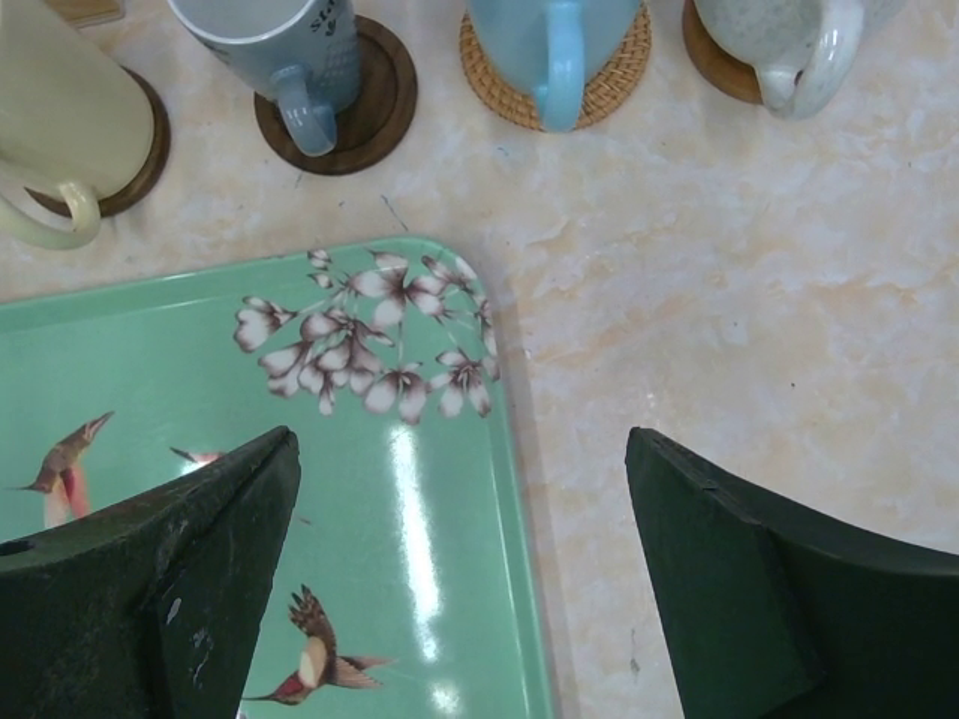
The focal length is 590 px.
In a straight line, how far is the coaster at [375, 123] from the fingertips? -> 8.8 inches
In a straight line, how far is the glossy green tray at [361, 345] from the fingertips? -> 6.6 inches
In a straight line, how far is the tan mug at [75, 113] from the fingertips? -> 10.1 inches
